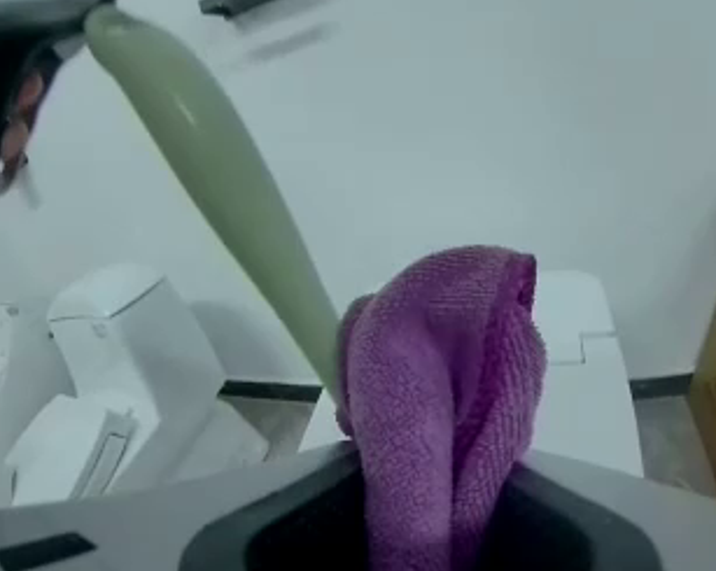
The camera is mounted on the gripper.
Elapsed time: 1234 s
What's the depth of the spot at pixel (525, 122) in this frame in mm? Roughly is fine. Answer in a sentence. The depth is 474 millimeters.
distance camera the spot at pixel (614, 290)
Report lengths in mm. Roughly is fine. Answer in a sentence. The depth is 576 millimeters.
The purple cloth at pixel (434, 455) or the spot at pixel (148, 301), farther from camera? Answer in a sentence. I'd go with the spot at pixel (148, 301).
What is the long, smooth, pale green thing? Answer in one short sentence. It looks like a long, inflated pale green balloon.
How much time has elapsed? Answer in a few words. 1234 seconds
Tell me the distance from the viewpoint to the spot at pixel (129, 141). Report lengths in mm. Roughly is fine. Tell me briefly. Somewhere near 741 millimeters.
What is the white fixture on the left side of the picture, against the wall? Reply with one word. Toilet
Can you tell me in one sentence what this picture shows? A purple cloth is held up in the foreground next to a long, smooth, pale green object, with white toilets standing against a pale wall behind them.
